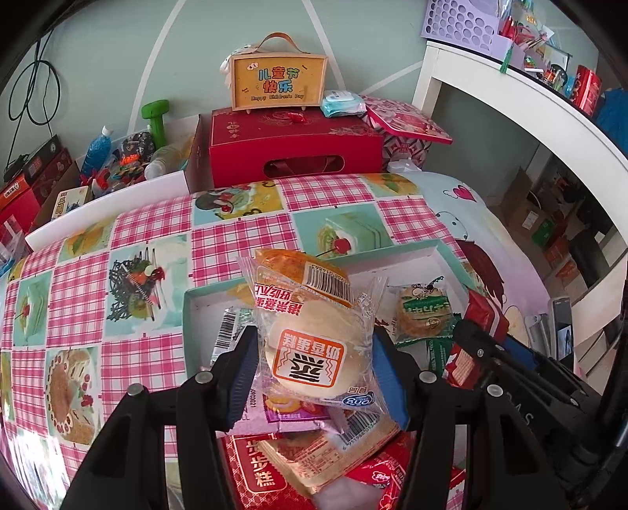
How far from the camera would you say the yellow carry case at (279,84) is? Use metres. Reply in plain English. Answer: Estimated at 0.398 metres.
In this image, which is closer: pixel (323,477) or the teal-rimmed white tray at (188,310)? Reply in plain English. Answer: Should be pixel (323,477).
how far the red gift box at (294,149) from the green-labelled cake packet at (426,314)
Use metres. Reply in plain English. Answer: Approximately 0.343 metres.
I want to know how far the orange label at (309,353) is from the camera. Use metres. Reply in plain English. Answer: It's roughly 0.104 metres from the lens.
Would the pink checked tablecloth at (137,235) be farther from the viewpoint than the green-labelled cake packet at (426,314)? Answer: yes
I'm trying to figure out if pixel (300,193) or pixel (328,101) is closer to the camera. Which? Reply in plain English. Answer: Pixel (300,193) is nearer the lens.
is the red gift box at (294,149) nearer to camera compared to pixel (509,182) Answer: yes
